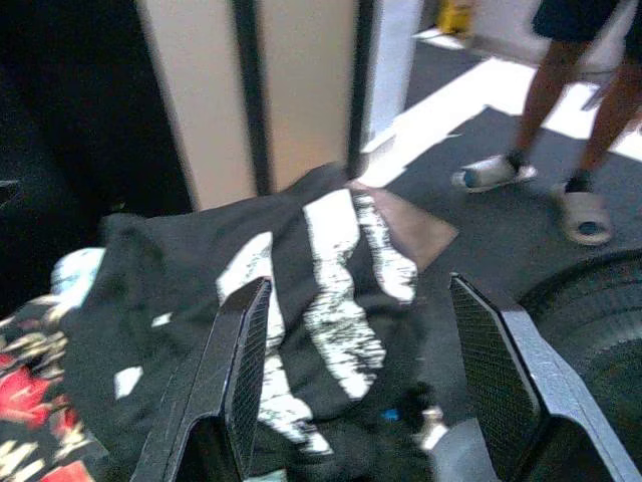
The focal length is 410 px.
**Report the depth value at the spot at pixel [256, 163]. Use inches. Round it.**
37 inches

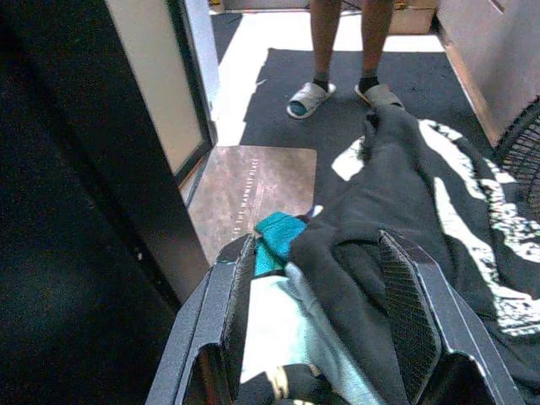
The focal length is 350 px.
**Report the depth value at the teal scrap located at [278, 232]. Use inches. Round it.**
11 inches

